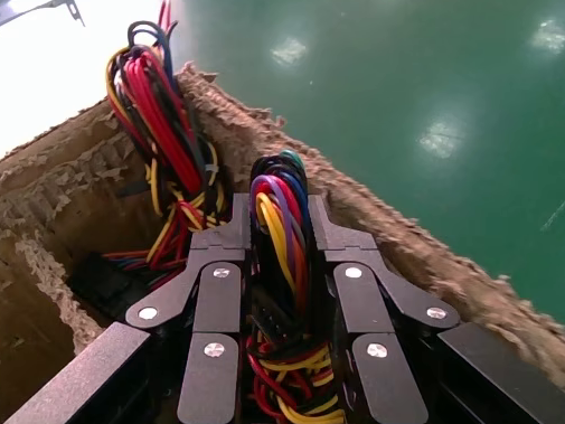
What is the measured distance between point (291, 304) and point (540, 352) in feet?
0.213

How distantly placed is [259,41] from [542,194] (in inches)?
41.95

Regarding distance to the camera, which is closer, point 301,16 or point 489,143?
point 489,143

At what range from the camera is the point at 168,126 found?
178 mm

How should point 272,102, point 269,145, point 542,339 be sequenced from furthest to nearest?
point 272,102, point 269,145, point 542,339

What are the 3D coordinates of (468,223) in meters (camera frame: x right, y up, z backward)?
(0.460, -0.027, -1.253)

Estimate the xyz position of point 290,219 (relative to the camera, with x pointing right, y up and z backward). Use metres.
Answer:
(0.002, -0.002, -0.135)

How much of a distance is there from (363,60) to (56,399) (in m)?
1.706

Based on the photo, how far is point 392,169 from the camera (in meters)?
1.376

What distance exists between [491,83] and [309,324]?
5.230 ft

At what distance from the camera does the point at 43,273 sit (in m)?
0.173

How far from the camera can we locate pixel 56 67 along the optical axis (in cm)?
69.2

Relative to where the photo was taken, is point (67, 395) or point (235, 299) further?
point (235, 299)

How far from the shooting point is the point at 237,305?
0.101 metres

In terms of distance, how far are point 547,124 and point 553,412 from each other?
152.7 cm

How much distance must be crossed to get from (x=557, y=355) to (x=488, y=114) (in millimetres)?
1466

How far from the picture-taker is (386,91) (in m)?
1.568

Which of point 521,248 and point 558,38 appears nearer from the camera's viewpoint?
point 521,248

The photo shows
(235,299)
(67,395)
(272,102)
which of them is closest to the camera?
(67,395)

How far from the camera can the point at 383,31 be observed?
174.9 cm

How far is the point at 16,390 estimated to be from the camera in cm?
25.5

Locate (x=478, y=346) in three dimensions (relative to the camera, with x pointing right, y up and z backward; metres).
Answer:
(0.036, -0.025, -0.093)

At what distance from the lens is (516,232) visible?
4.012ft
